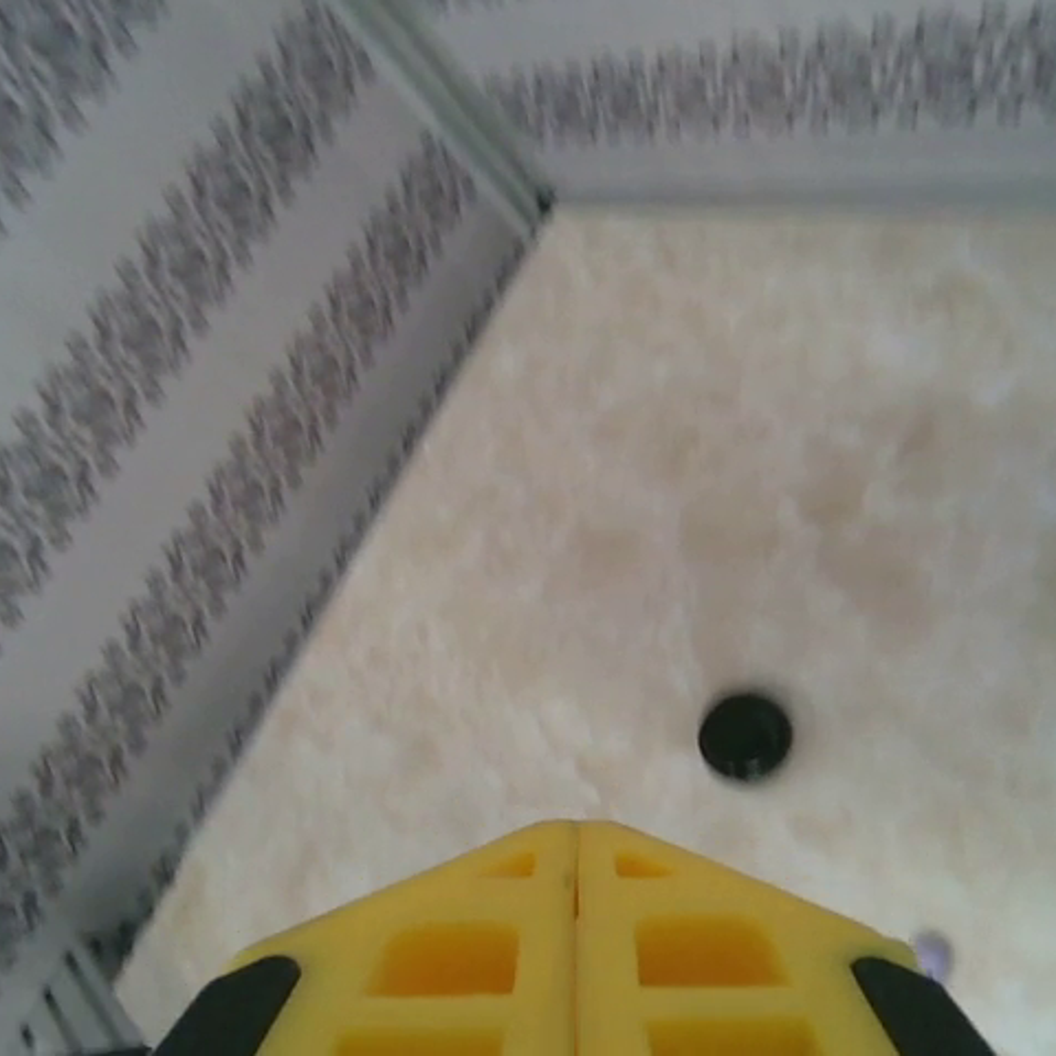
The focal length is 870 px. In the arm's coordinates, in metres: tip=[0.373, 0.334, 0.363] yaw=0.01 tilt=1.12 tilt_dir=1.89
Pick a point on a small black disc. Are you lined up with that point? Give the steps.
Small black disc: pixel (746, 735)
Spot straight below the gripper: (1038, 1030)
Offset right in the image ≈ -0.098 m
Offset up in the image ≈ 0.132 m
Image right, in the arm's axes = (cos(yaw), sin(yaw)) = (cos(0.01), sin(0.01)) = (1.000, 0.010)
Image up, in the arm's axes = (-sin(yaw), cos(yaw)) = (-0.010, 1.000)
Move = offset right × image right + offset up × image up = -0.098 × (1.000, 0.010) + 0.132 × (-0.010, 1.000) = (-0.099, 0.131) m
Goal = tip + move = (0.373, 0.334) + (-0.099, 0.131) = (0.274, 0.465) m
Length of the move = √((-0.099)² + 0.131²) = 0.164 m
Lined up (within 0.02 m)? 0.164 ≥ 0.02, so no
